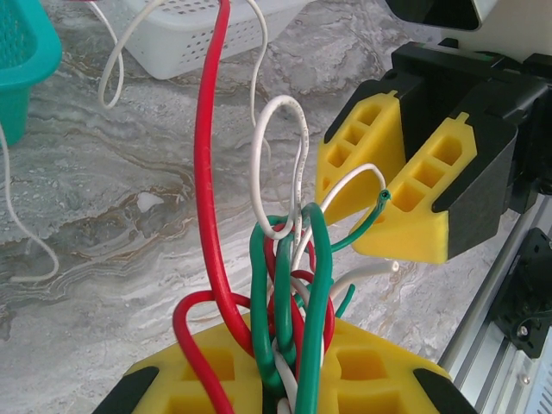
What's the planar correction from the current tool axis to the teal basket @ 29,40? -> In the end effector's frame, pointing the fingers straight at the teal basket @ 29,40 calls for a shift of 6.3 inches left and 3.0 inches up.
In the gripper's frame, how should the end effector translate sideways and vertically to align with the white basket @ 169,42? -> The alignment correction needed for the white basket @ 169,42 in the gripper's frame is 3.9 inches left and 3.0 inches up.
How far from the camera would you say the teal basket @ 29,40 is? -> Roughly 8.3 inches.
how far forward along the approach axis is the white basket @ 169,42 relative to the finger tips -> Roughly 9.8 inches.
